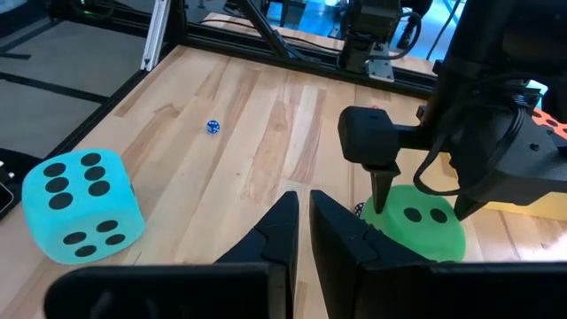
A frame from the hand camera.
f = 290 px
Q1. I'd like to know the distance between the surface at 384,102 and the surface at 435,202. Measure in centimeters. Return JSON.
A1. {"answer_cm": 29.8}

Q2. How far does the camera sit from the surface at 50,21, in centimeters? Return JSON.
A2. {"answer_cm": 221.6}

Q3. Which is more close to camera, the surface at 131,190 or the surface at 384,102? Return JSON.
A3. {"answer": "surface at 131,190"}

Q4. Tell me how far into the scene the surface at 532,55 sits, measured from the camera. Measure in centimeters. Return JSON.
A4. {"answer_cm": 16.8}

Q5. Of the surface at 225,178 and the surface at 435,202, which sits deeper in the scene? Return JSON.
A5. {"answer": "surface at 225,178"}

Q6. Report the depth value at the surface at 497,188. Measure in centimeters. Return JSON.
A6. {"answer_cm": 18.2}

